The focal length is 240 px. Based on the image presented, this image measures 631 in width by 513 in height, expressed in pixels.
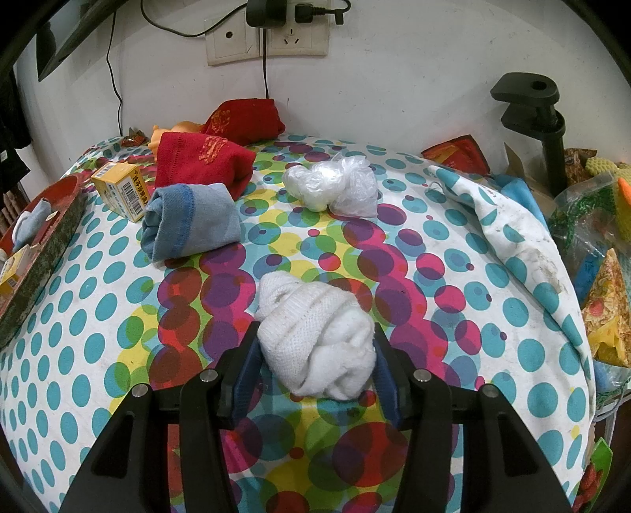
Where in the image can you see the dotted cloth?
[99,315]

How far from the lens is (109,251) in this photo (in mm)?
169

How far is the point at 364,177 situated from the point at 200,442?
0.18 m

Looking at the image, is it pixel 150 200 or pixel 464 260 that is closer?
pixel 150 200

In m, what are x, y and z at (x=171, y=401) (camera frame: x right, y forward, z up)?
(-0.049, 0.064, -0.046)

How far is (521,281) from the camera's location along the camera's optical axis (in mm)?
137

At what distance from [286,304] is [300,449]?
0.233ft

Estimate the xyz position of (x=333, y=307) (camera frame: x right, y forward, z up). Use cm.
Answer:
(0.8, 10.4, -1.7)

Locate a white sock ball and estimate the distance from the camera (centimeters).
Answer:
(316, 335), 9.5 centimeters

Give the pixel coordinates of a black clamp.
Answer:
(532, 114)

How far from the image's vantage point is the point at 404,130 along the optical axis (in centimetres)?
25.5

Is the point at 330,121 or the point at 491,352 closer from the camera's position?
the point at 491,352

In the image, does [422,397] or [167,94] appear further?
[167,94]

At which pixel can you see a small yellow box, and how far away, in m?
(122, 189), 0.164 m

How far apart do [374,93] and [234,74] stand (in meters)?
0.19

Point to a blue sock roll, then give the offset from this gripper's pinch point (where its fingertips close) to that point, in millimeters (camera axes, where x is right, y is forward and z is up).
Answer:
(189,227), offset (-80, 10, 62)

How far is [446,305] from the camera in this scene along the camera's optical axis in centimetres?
13.9

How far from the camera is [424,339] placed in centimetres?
12.5

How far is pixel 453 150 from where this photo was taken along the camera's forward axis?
239mm

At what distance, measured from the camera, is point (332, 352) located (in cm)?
9.2

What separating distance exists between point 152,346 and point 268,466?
0.316ft

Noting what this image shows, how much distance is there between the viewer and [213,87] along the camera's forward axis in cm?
26.2

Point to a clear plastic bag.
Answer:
(331,185)
